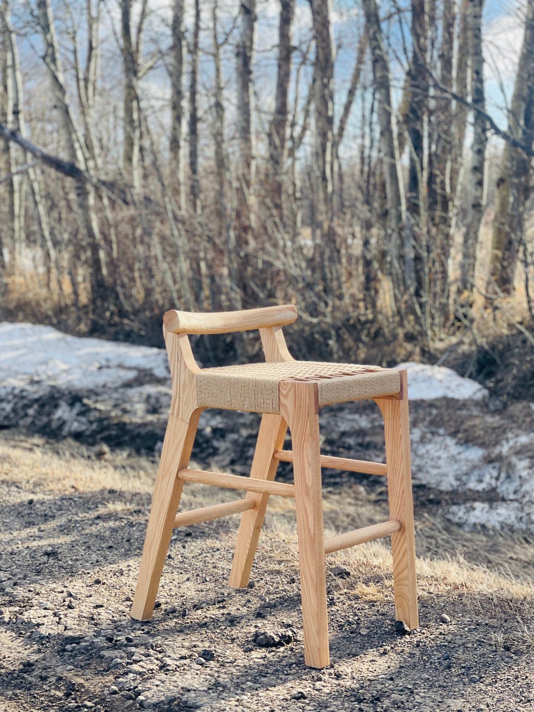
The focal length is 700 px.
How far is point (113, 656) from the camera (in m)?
2.076
